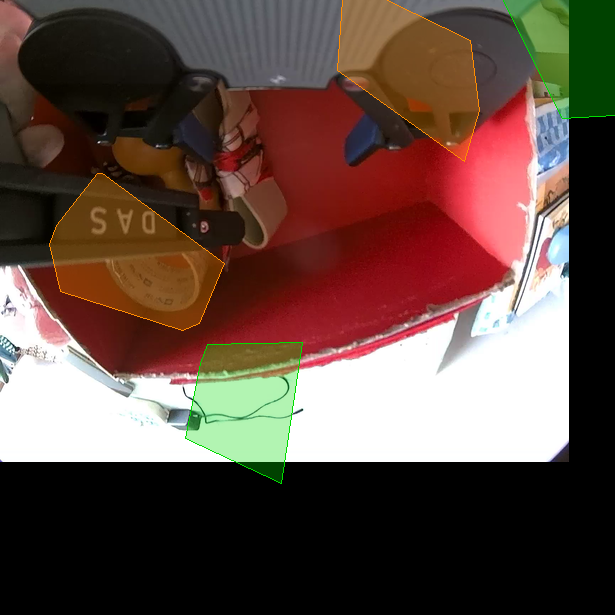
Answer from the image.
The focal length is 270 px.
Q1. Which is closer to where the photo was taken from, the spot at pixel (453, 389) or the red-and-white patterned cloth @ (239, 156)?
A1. Between the spot at pixel (453, 389) and the red-and-white patterned cloth @ (239, 156), the one that comes first in depth is the red-and-white patterned cloth @ (239, 156).

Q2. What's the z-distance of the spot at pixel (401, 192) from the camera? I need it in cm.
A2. The camera sees the spot at pixel (401, 192) at a depth of 21.9 cm.

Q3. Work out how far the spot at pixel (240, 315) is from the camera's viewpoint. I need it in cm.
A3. Along the camera's viewing axis, the spot at pixel (240, 315) is 17.9 cm out.

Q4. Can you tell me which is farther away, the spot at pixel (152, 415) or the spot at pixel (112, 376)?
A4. Comparing the spot at pixel (112, 376) and the spot at pixel (152, 415), the more distant object is the spot at pixel (152, 415).

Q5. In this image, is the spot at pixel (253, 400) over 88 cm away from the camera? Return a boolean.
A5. false

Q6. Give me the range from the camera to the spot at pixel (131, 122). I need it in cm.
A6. The spot at pixel (131, 122) lies at roughly 8.2 cm from the camera.

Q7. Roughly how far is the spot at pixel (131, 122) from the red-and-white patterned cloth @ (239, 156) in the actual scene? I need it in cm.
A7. A string stretched from the spot at pixel (131, 122) to the red-and-white patterned cloth @ (239, 156) would measure 9.0 cm.

